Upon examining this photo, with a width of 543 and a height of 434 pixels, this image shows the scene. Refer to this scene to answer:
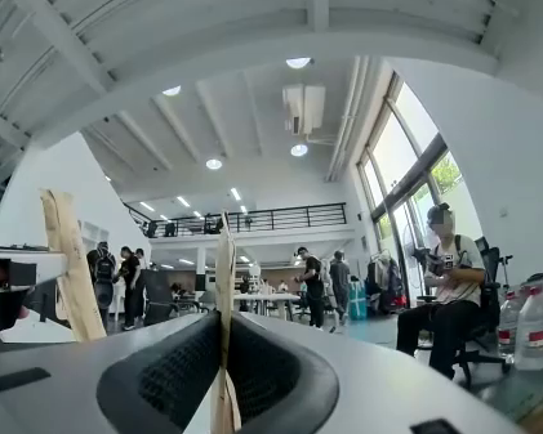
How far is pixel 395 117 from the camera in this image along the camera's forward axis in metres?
3.692

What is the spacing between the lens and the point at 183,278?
7.085 meters

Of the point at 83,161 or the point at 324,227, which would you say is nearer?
the point at 83,161

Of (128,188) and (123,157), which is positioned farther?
(128,188)

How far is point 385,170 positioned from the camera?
186.56 inches

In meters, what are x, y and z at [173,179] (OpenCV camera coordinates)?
(-3.884, -1.545, 7.077)

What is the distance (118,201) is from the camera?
3.695 meters

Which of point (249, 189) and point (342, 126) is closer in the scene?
point (342, 126)

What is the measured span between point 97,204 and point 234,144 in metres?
4.898

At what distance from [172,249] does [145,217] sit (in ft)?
6.287

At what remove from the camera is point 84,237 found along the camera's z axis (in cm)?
251.8

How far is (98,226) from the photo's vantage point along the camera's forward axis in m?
2.944

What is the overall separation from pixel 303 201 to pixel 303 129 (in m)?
2.407

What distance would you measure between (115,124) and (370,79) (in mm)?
7196

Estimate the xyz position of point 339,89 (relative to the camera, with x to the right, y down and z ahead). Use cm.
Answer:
(191.9, -331.3, 466.6)

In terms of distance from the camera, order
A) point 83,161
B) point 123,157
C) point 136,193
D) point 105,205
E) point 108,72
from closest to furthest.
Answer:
1. point 108,72
2. point 83,161
3. point 105,205
4. point 123,157
5. point 136,193

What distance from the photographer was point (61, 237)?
14.0 centimetres

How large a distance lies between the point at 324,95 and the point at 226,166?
13.836 feet

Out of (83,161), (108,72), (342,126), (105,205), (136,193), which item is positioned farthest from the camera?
(136,193)

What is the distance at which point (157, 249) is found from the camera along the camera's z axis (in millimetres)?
6566

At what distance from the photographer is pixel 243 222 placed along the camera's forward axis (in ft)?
22.425

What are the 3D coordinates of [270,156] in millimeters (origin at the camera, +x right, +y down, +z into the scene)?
(-5, -2276, 7230)

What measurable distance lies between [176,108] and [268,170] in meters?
3.797
